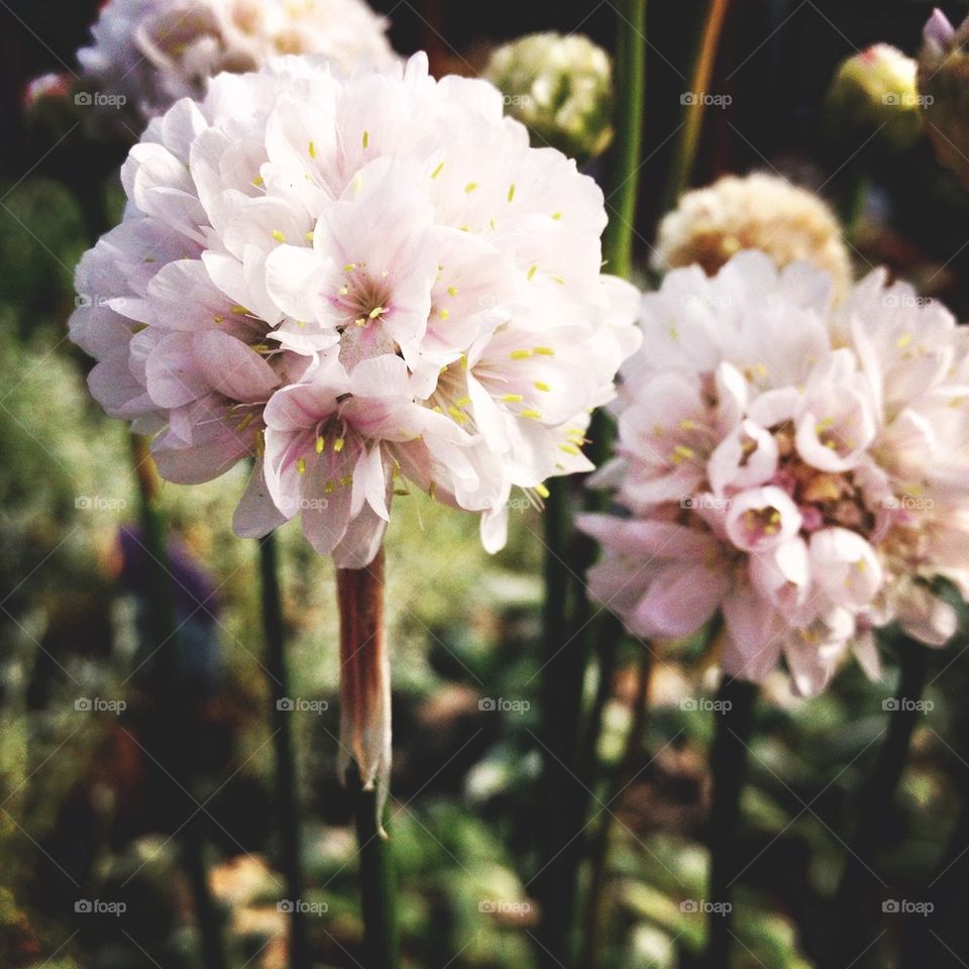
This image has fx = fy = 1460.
| closest to lens, the cream colored flower or the pink-tinged flower petal at (201,444) | The pink-tinged flower petal |
| the round flower pompom at (353,301) z-depth | 4 inches |
| lens-to-green flower stem at (578,551) distance | 5 inches |
